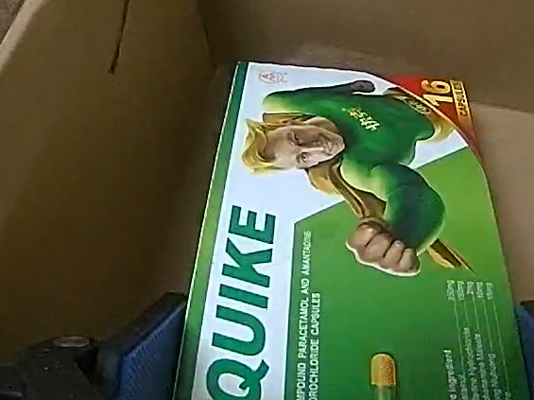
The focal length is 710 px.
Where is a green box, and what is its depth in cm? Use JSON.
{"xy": [350, 349], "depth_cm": 12.2}
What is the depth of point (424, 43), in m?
0.22
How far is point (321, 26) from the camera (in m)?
0.22
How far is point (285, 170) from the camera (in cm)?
15.6
